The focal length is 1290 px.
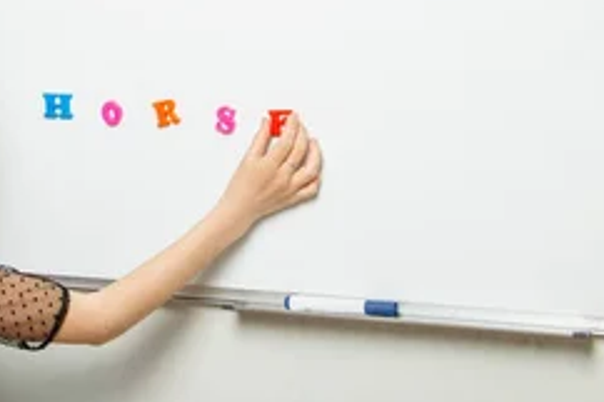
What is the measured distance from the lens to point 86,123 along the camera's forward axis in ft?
4.91

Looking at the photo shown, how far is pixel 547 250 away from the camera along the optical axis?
139 centimetres

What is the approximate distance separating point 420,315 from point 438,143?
0.63 feet

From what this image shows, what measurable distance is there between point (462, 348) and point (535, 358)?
78mm

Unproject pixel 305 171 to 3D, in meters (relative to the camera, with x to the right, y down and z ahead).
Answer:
(0.00, -0.03, 1.43)

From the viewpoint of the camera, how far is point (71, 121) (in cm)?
150

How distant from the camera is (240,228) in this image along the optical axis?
4.66 feet

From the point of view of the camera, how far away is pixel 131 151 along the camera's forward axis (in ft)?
4.88

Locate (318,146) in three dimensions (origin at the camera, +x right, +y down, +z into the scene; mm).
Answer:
(18, -61, 1429)

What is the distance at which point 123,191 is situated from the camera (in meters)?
1.50

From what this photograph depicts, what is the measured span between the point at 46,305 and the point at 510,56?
1.78 feet

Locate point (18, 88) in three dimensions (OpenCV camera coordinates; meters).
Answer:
(-0.34, -0.13, 1.51)

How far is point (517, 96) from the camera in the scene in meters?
1.37

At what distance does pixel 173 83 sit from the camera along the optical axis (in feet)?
4.78

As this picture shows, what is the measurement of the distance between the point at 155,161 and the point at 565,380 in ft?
1.68

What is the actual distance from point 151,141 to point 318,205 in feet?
0.68

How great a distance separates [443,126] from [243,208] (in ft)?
0.77

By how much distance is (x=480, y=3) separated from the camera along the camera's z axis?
1360 mm
